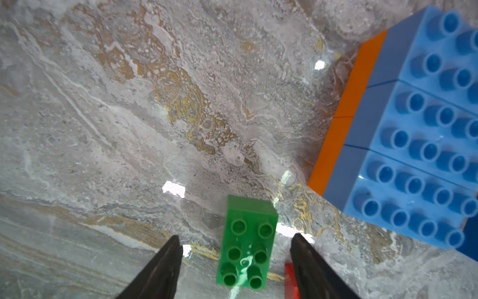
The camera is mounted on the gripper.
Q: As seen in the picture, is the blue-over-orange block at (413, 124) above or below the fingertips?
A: above
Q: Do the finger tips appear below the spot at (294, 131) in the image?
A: yes
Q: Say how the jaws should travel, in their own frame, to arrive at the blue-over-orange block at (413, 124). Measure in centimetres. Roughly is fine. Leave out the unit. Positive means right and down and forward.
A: [8, -6, 1]
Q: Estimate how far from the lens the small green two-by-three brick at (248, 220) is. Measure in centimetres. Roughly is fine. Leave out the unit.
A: 10
